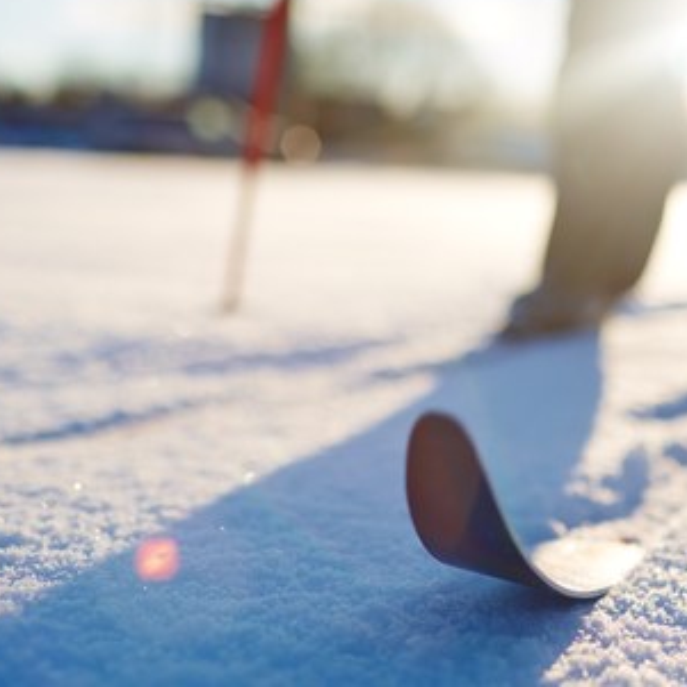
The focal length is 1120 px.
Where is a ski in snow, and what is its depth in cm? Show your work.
Position in the image: (487, 528)
Endpoints: (407, 462), (603, 594)
Size in the image = sqrt((603 - 407)**2 + (594 - 462)**2) = 236 px
Actual size ~ 11.0 cm
Distance from the camera = focal length * actual size / size in the image = 1120 * 11.0 / 236 = 52.2 cm
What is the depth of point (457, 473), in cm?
51.0
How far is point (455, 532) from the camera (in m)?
0.522
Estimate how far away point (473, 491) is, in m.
0.509
